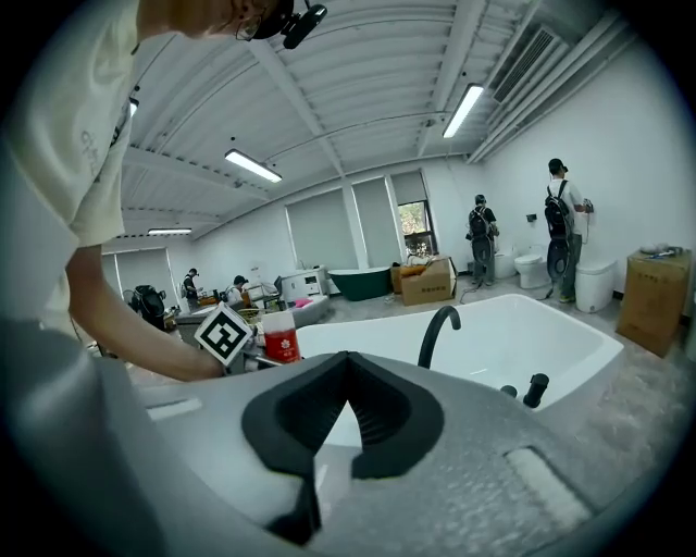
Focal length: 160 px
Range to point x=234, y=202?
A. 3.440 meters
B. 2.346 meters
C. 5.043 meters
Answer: A. 3.440 meters
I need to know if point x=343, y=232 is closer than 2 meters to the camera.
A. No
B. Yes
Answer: A. No
